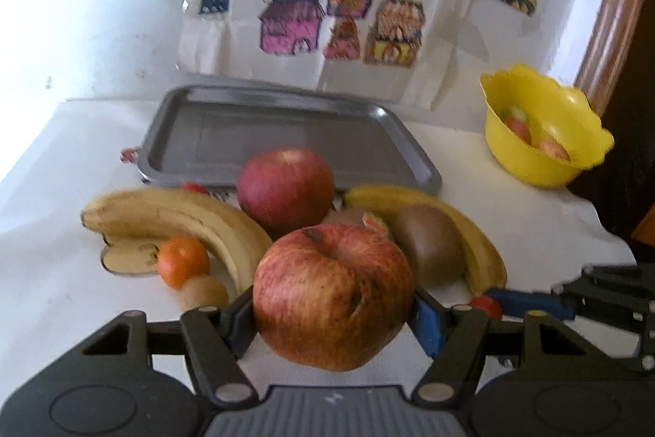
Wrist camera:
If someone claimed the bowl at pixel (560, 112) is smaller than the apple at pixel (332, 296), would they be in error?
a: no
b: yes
b
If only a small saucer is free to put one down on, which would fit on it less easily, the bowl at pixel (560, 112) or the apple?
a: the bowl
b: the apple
a
